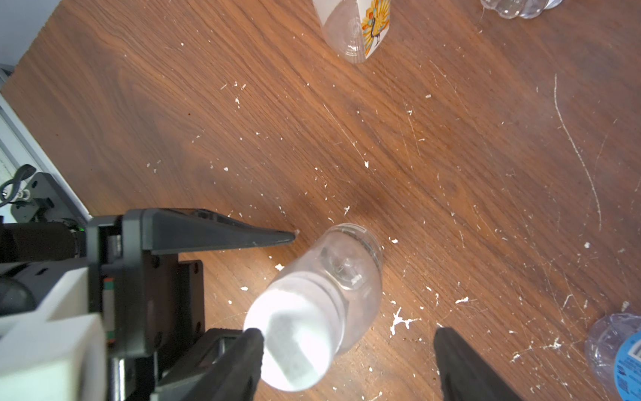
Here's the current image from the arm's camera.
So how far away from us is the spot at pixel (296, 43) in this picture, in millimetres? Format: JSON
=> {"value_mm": 286}
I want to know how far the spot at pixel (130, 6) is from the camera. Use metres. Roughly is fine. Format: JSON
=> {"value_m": 0.33}
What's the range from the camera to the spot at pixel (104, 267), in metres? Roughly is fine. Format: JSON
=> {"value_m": 0.14}
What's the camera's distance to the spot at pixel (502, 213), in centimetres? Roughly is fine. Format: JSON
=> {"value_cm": 24}
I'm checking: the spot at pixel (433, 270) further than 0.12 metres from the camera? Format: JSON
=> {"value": true}
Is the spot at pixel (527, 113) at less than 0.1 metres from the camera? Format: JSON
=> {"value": false}
